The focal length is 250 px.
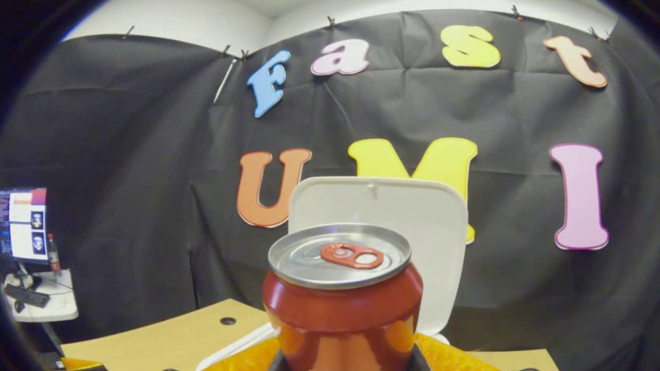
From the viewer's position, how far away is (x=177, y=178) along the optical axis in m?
0.960

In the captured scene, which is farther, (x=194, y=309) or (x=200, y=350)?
(x=194, y=309)

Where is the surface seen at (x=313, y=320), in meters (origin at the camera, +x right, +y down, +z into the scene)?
(-0.006, 0.049, 0.068)

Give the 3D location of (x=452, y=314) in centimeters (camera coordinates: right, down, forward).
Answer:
(30.3, 35.2, 46.7)

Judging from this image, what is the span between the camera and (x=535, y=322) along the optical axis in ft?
1.156

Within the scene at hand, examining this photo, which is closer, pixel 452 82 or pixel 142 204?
pixel 452 82

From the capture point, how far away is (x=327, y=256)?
3.32 inches

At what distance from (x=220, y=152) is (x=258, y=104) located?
0.278 m

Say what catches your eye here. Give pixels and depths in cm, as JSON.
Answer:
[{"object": "pop can", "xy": [342, 316], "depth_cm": 6.7}]

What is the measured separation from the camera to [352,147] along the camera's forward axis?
71.2 cm

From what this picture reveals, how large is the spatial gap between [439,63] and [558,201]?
0.572 metres

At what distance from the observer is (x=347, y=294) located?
0.070 m

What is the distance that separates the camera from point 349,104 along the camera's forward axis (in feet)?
2.459

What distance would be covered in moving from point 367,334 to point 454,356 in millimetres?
61

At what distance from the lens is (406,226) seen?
0.728ft

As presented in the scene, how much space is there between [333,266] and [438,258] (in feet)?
0.552

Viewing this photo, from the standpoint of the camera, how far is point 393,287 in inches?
2.94

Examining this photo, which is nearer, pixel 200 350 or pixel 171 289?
pixel 200 350
